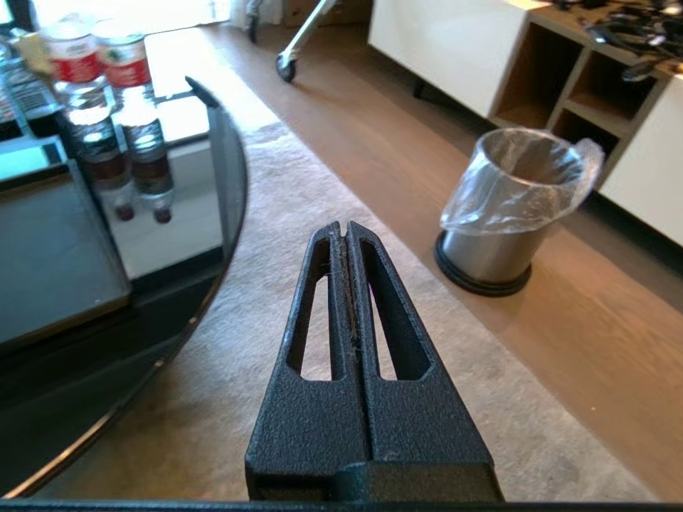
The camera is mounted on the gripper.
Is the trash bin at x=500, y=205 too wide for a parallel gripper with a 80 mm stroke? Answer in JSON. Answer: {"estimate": true}
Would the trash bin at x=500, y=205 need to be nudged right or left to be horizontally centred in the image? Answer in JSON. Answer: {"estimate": "left"}
